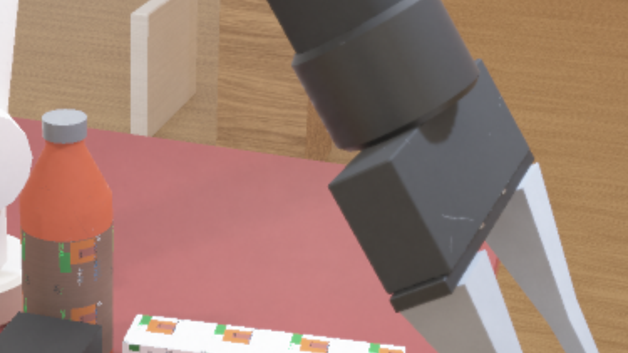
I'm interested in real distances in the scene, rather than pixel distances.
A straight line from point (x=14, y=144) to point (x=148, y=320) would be 16 centimetres long.
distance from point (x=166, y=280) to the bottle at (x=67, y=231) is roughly 21 centimetres
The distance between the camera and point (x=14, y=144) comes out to 88 centimetres.
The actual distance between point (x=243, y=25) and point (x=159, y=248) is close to 151 centimetres.
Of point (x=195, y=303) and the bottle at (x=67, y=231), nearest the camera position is the bottle at (x=67, y=231).
